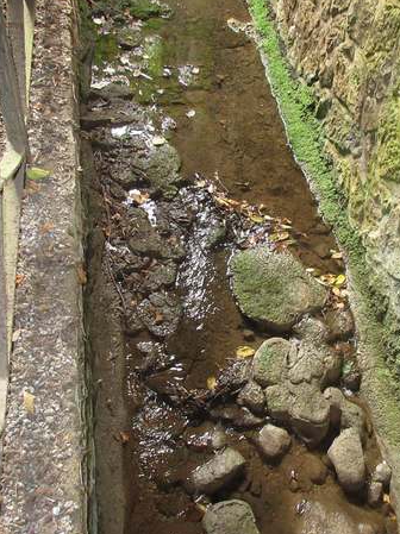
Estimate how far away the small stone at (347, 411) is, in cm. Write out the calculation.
Edges: (337, 388), (362, 436)
True size ≈ 26.2 cm
Size in pixels = √((362 − 337)² + (436 − 388)²) = 54 px
Focal length ≈ 570 px
Depth = focal length × true size / size in pixels = 570 × 26.2 / 54 = 276.6 cm
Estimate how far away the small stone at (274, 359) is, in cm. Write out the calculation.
Edges: (271, 337), (271, 385)
True size ≈ 23.1 cm
Size in pixels = 385 − 337 = 48 px
Depth = focal length × true size / size in pixels = 570 × 23.1 / 48 = 274.3 cm
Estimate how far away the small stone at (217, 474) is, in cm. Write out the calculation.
Edges: (193, 492), (242, 455)
True size ≈ 26.5 cm
Size in pixels = √((242 − 193)² + (492 − 455)²) = 61 px
Depth = focal length × true size / size in pixels = 570 × 26.5 / 61 = 247.6 cm
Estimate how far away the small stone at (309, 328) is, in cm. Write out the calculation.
Edges: (293, 331), (328, 331)
True size ≈ 18.8 cm
Size in pixels = 328 − 293 = 35 px
Depth = focal length × true size / size in pixels = 570 × 18.8 / 35 = 306.2 cm
